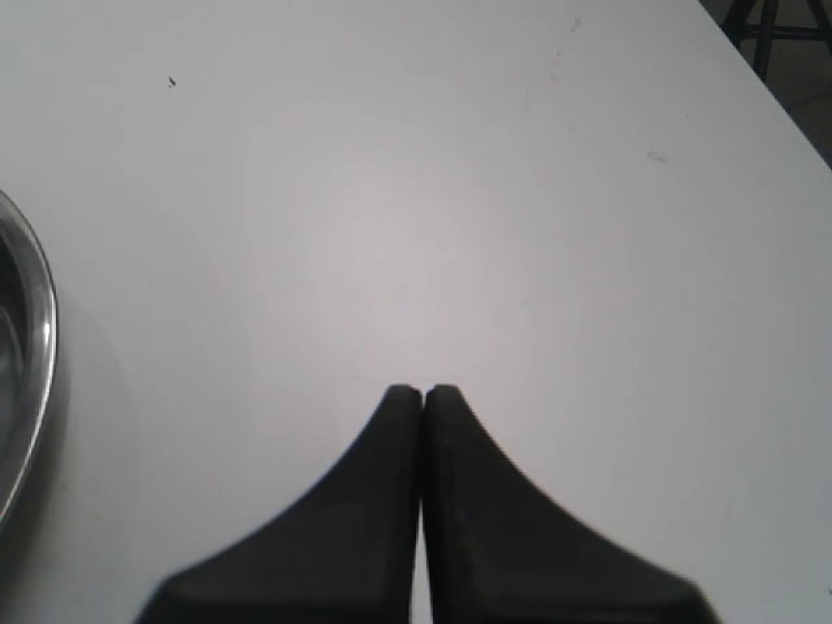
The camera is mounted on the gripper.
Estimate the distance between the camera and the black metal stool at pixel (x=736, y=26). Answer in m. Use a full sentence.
The depth at the black metal stool at pixel (x=736, y=26) is 1.092 m.
